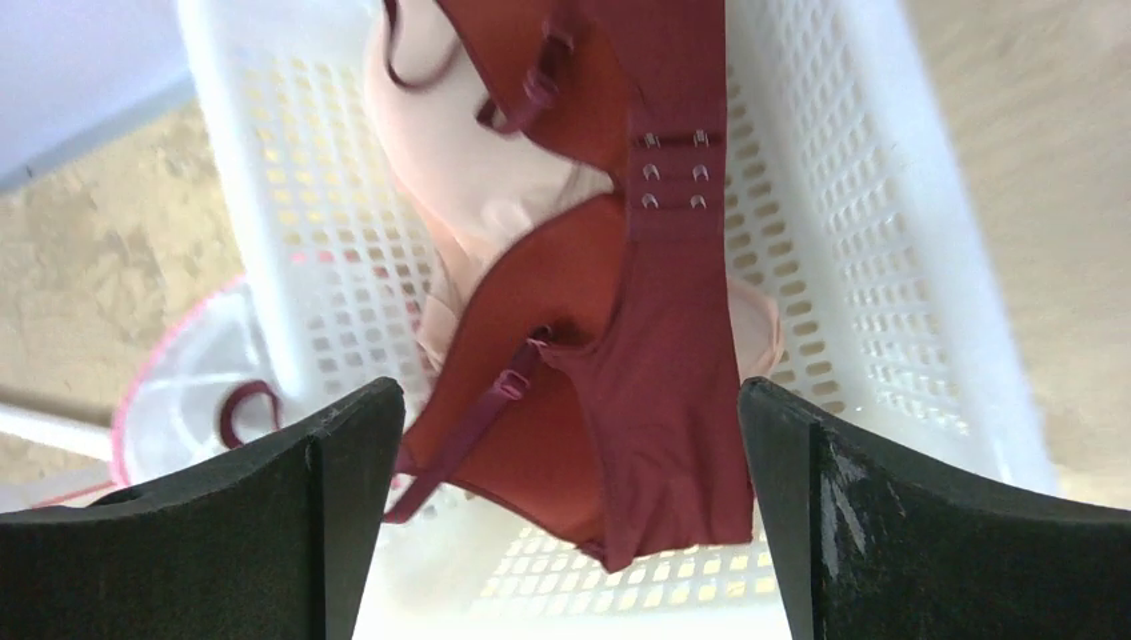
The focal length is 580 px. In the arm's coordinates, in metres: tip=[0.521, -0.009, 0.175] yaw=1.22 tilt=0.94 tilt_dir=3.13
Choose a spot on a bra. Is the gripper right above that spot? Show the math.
Bra: at (640, 334)
Where the gripper would land: (660, 363)
Error right in the picture ~ -0.009 m
Error up in the picture ~ 0.012 m
Picture right, in the arm's axes = (cos(yaw), sin(yaw)) = (cos(1.22), sin(1.22)) = (0.344, 0.939)
Picture up, in the arm's axes = (-sin(yaw), cos(yaw)) = (-0.939, 0.344)
Move = error right * picture right + error up * picture up = -0.009 * (0.344, 0.939) + 0.012 * (-0.939, 0.344) = (-0.014, -0.004) m
Goal = tip + move = (0.521, -0.009) + (-0.014, -0.004) = (0.507, -0.013) m
Length of the move = sqrt((-0.014)**2 + (-0.004)**2) = 0.015 m
Lined up (within 0.02 m)? 0.015 < 0.02, so yes
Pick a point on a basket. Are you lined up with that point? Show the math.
Basket: at (880, 267)
Where the gripper would land: (660, 363)
Error right in the picture ~ 0.076 m
Error up in the picture ~ 0.034 m
Picture right, in the arm's axes = (cos(yaw), sin(yaw)) = (cos(1.22), sin(1.22)) = (0.344, 0.939)
Picture up, in the arm's axes = (-sin(yaw), cos(yaw)) = (-0.939, 0.344)
Move = error right * picture right + error up * picture up = 0.076 * (0.344, 0.939) + 0.034 * (-0.939, 0.344) = (-0.006, 0.083) m
Goal = tip + move = (0.521, -0.009) + (-0.006, 0.083) = (0.515, 0.074) m
Length of the move = sqrt((-0.006)**2 + 0.083**2) = 0.083 m
Lined up (within 0.02 m)? 0.083 >= 0.02, so no
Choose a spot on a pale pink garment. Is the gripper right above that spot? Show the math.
Pale pink garment: at (447, 174)
Where the gripper would land: (660, 363)
Error right in the picture ~ -0.121 m
Error up in the picture ~ 0.091 m
Picture right, in the arm's axes = (cos(yaw), sin(yaw)) = (cos(1.22), sin(1.22)) = (0.344, 0.939)
Picture up, in the arm's axes = (-sin(yaw), cos(yaw)) = (-0.939, 0.344)
Move = error right * picture right + error up * picture up = -0.121 * (0.344, 0.939) + 0.091 * (-0.939, 0.344) = (-0.127, -0.082) m
Goal = tip + move = (0.521, -0.009) + (-0.127, -0.082) = (0.394, -0.091) m
Length of the move = sqrt((-0.127)**2 + (-0.082)**2) = 0.151 m
Lined up (within 0.02 m)? 0.151 >= 0.02, so no
